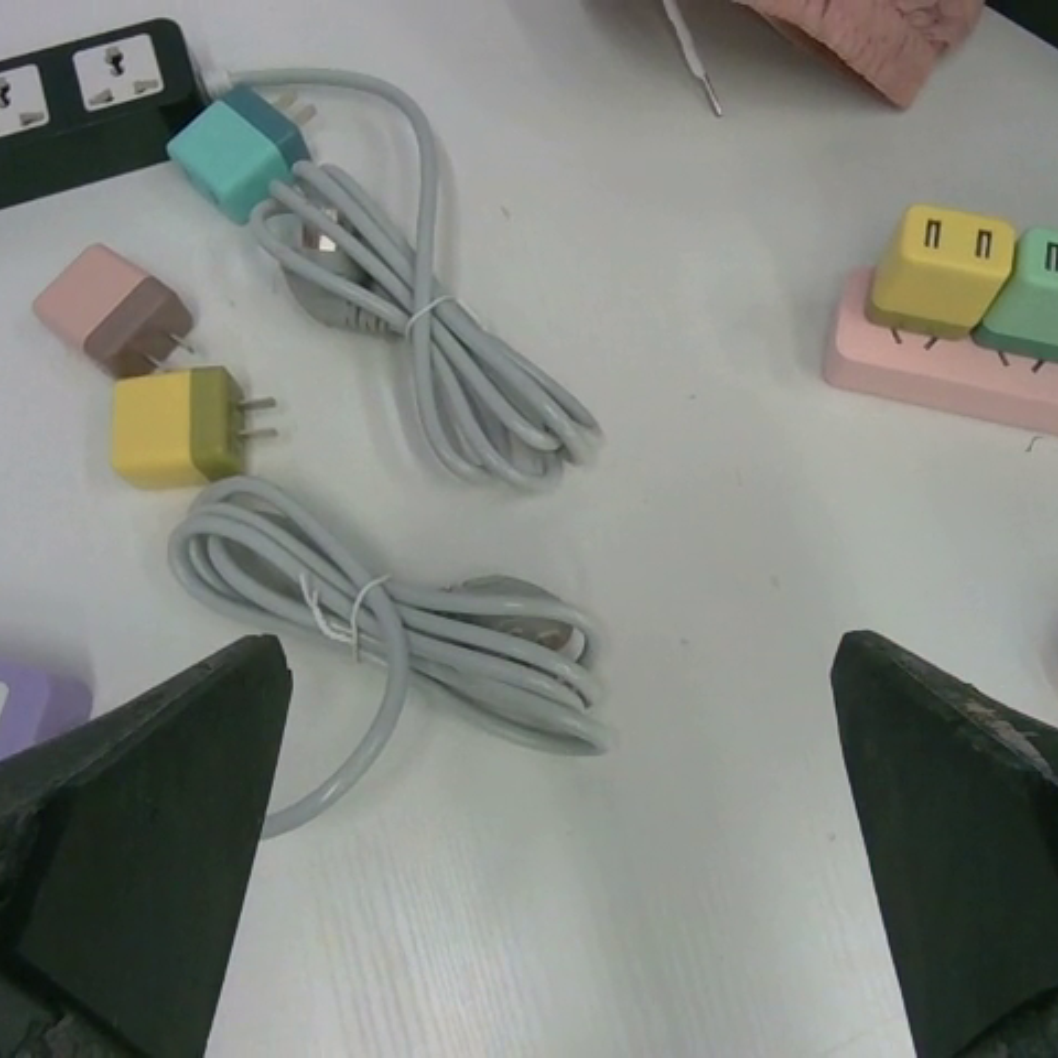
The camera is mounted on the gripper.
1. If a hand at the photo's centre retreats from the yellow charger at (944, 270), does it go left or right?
Left
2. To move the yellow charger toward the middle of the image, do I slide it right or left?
Left
